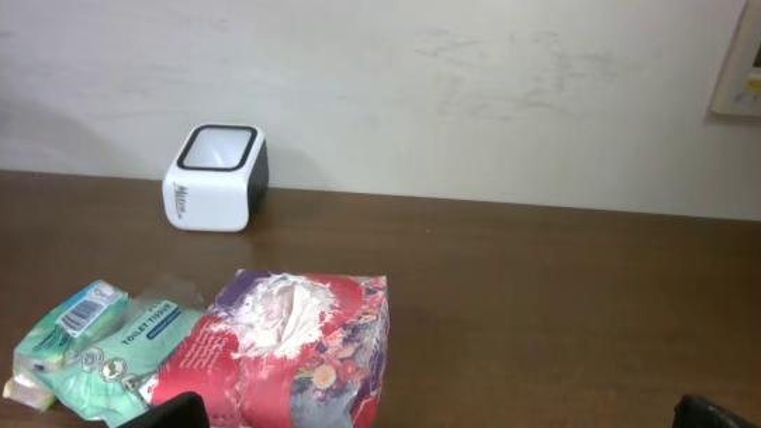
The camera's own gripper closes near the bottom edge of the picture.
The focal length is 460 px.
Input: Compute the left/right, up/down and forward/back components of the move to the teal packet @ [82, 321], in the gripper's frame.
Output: left 23.1 centimetres / down 9.3 centimetres / forward 17.7 centimetres
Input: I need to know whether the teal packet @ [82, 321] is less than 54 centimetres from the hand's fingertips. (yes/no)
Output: yes
